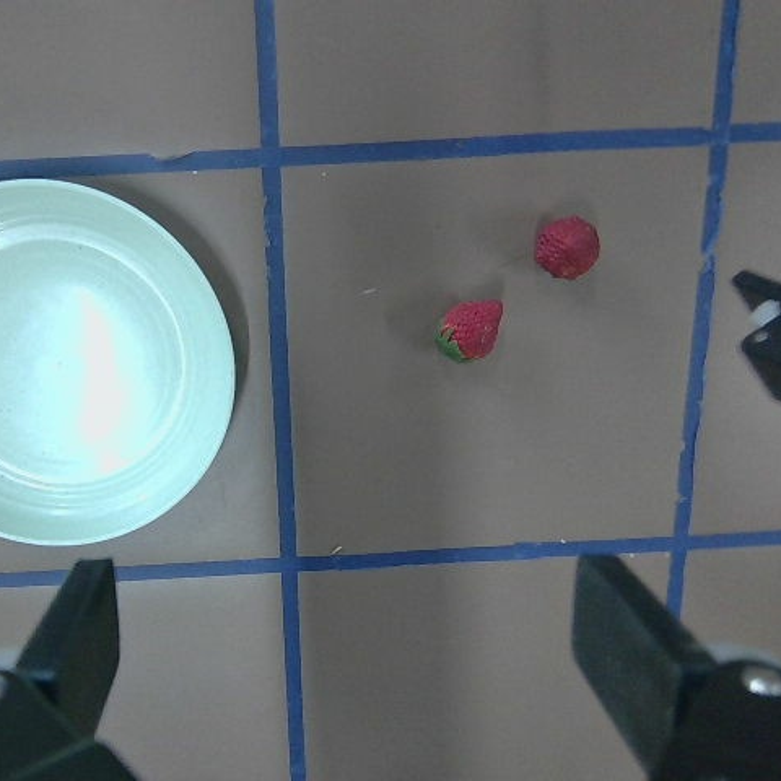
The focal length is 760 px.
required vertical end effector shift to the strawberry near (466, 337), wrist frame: up: 0.5 inches
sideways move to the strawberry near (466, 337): right: 3.0 inches
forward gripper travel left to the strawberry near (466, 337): 10.0 inches
